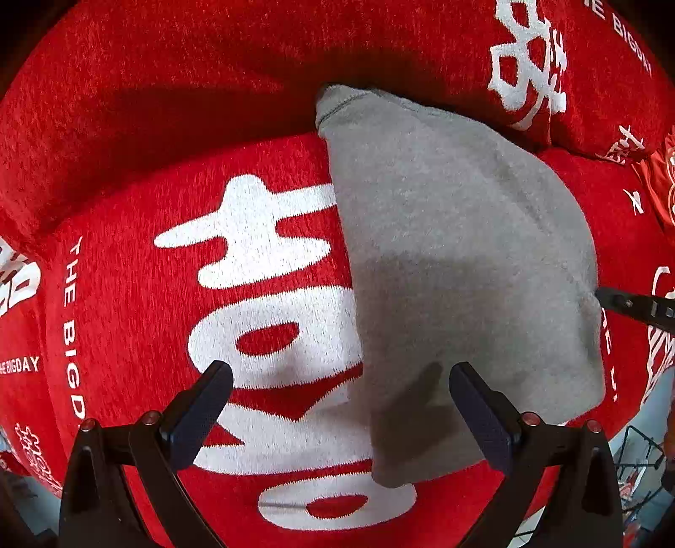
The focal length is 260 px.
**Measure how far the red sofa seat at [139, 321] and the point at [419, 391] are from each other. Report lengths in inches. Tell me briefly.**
Approximately 8.9 inches.

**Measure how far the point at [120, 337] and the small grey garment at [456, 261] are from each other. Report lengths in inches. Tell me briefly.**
Approximately 11.0 inches.

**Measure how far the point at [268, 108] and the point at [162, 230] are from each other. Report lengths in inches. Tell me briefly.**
Approximately 5.7 inches.

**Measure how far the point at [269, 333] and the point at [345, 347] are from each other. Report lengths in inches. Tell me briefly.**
Approximately 2.1 inches.

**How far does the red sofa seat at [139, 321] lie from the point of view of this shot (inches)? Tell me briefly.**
About 7.1 inches from the camera.

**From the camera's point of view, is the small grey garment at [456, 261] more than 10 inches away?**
no

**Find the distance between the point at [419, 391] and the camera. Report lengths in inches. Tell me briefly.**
4.9 inches or so.

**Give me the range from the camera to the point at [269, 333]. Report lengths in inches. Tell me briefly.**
6.9 inches from the camera.

